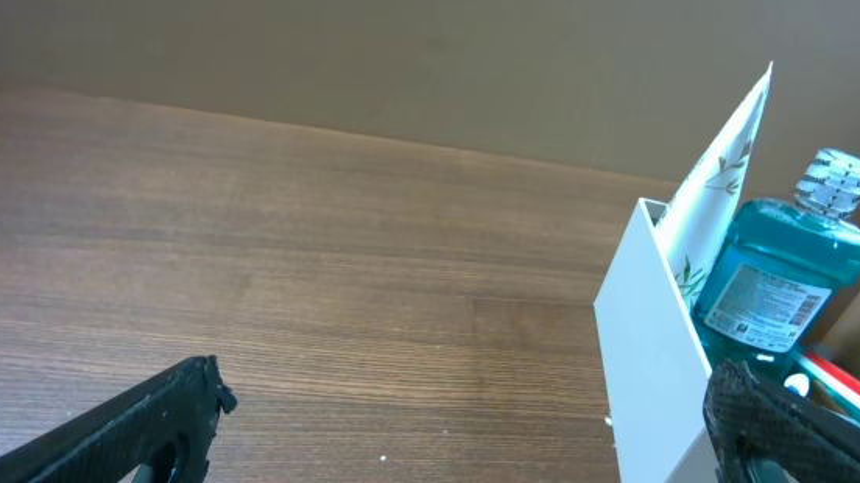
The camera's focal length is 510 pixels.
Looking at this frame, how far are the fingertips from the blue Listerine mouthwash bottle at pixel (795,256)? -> Approx. 0.29 m
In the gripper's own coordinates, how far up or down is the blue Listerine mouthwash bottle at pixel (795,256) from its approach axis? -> Down by 0.09 m
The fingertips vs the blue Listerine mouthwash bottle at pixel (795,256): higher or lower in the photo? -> Lower
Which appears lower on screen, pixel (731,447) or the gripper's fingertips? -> Pixel (731,447)
